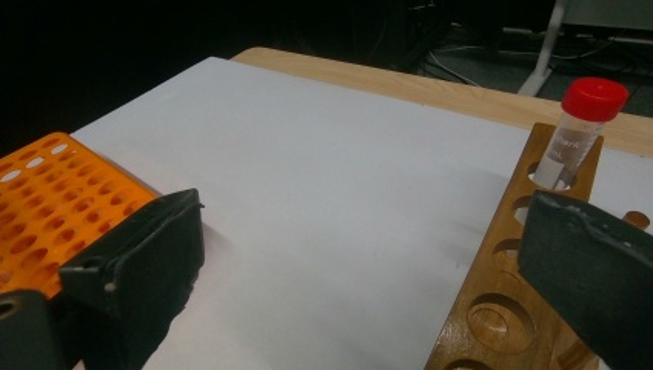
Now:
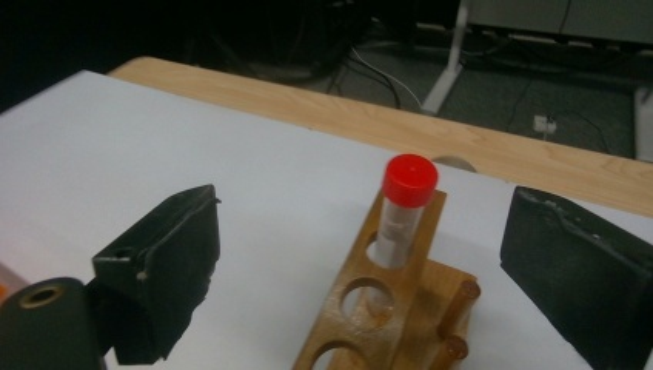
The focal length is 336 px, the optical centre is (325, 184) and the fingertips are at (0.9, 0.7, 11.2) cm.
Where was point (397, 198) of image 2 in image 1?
[581, 111]
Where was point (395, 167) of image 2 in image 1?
[581, 85]
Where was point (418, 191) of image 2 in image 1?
[607, 104]
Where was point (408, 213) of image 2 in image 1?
[586, 131]
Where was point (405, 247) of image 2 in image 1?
[570, 175]
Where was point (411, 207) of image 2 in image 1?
[595, 121]
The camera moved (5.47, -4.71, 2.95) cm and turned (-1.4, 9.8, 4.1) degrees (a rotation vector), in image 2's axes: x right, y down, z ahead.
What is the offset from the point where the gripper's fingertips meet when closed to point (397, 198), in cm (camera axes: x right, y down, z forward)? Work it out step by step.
Same point in image 1: (581, 111)
Lens distortion: small
Corrected for the turn = (581, 111) rotated by (1.4, -9.8, -4.1) degrees = (496, 96)
Shift in y = 96 - 198 = -102 px
Pixels from centre = 96 - 184 = -88 px
Depth = (focal length · move down - pixels from centre · move ahead) / shift = (336 · (-4.71) - (-88) · 2.95) / (-102) = (-1582.56 - (-259.6)) / (-102) = -1322.96 / (-102) = 13.0 cm
Right of the camera = (x - centre x) · depth / focal length = (397 - 325) · 13.0 / 336 = 2.8 cm
Down from the camera = (y - centre y) · depth / focal length = (198 - 184) · 13.0 / 336 = 0.5 cm
From the fingertips = (right, down, depth) - fingertips = (2.8, 0.5, 13.0) - (0.9, 0.7, 11.2) = (1.9, -0.2, 1.8) cm
Between the fingers? no
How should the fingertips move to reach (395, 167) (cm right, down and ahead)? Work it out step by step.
Same point in image 1: (581, 85)
Lens distortion: small
Corrected for the turn = (581, 85) rotated by (1.4, -9.8, -4.1) degrees = (495, 72)
Shift in x = 495 - 395 = 100 px
Pixels from centre = 495 - 325 = 170 px
Depth = (focal length · move right - pixels from centre · move ahead) / shift = (336 · 5.47 - 170 · 2.95) / 100 = (1837.92 - 501.5) / 100 = 1336.42 / 100 = 13.4 cm
Right of the camera = (x - centre x) · depth / focal length = (395 - 325) · 13.4 / 336 = 2.8 cm
Down from the camera = (y - centre y) · depth / focal length = (167 - 184) · 13.4 / 336 = -0.7 cm
From the fingertips = (right, down, depth) - fingertips = (2.8, -0.7, 13.4) - (0.9, 0.7, 11.2) = (1.9, -1.4, 2.2) cm
Between the fingers? no
